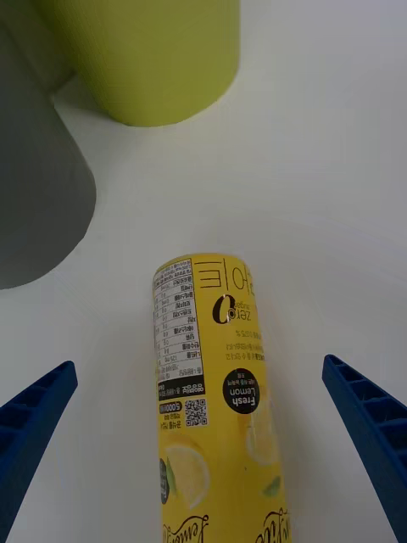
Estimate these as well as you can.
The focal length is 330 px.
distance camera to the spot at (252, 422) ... 16 cm
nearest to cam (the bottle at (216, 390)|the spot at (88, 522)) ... the bottle at (216, 390)
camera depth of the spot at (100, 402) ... 23 cm
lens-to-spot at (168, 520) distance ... 15 cm
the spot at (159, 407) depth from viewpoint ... 17 cm
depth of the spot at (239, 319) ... 18 cm
